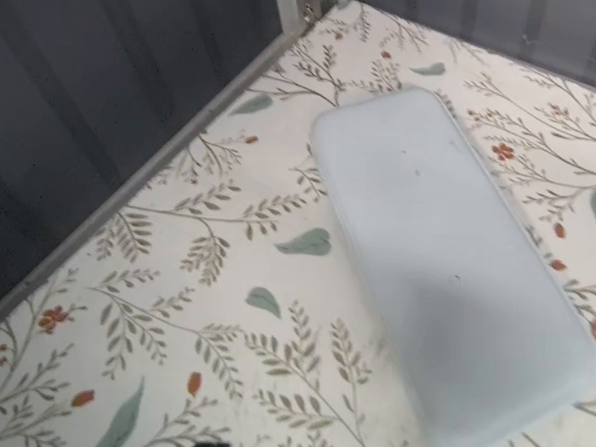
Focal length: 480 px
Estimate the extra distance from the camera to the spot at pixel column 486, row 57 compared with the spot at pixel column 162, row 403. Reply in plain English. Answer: Along the viewing axis, the spot at pixel column 486, row 57 lies beyond the spot at pixel column 162, row 403 by 9.7cm.
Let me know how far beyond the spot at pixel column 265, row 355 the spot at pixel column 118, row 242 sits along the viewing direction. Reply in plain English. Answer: The range offset of the spot at pixel column 118, row 242 beyond the spot at pixel column 265, row 355 is 5.1cm.
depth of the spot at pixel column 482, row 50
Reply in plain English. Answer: From the viewpoint of this photo, the spot at pixel column 482, row 50 is 36.3cm away.
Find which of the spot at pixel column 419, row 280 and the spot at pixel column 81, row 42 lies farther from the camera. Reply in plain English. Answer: Between the spot at pixel column 419, row 280 and the spot at pixel column 81, row 42, the greater distance from the camera belongs to the spot at pixel column 81, row 42.
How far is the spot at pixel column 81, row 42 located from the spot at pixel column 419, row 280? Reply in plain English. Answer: The straight-line distance between the spot at pixel column 81, row 42 and the spot at pixel column 419, row 280 is 24.7cm.
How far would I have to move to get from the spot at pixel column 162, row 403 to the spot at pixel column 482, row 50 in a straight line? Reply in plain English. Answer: The segment joining the spot at pixel column 162, row 403 and the spot at pixel column 482, row 50 has a length of 31.7cm.
